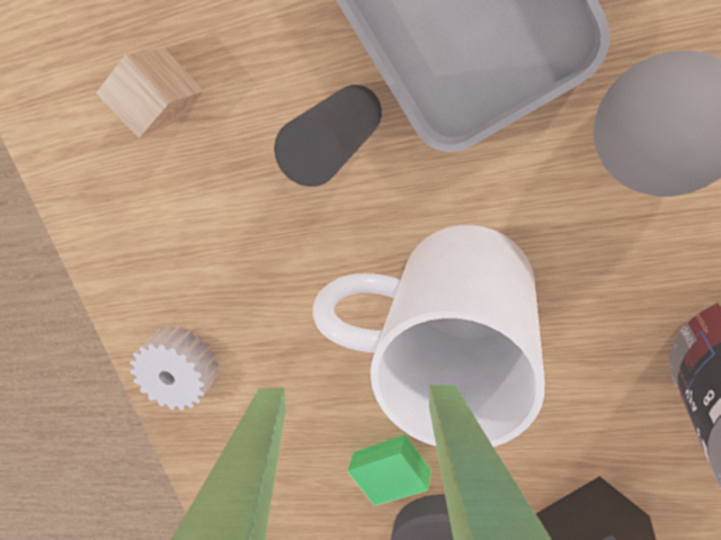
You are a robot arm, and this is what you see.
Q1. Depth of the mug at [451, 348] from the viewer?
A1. approx. 31.0 centimetres

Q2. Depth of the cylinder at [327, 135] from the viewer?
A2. approx. 20.6 centimetres

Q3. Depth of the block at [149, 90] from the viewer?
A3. approx. 26.3 centimetres

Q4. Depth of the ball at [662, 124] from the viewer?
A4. approx. 20.2 centimetres

